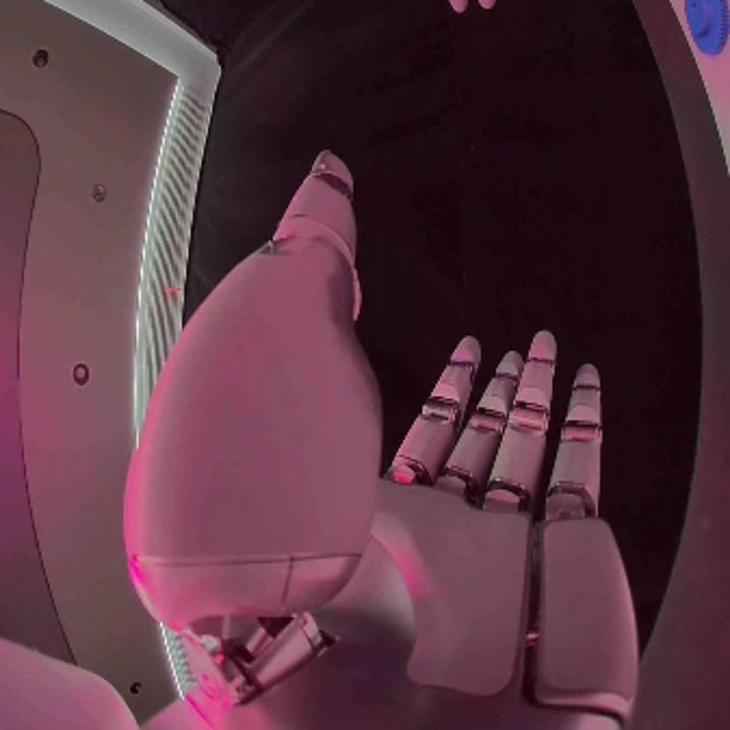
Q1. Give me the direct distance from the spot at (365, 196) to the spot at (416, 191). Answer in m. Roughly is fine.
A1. Roughly 0.13 meters in a straight line.

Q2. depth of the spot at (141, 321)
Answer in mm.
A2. 1154 millimeters, roughly.

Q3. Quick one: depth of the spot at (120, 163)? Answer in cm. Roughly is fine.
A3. Maybe 96 centimeters.

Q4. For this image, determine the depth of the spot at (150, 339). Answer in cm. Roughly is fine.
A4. It's 117 centimeters away.

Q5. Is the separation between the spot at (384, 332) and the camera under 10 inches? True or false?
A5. False.

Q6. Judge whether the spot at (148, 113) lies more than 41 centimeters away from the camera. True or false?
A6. True.

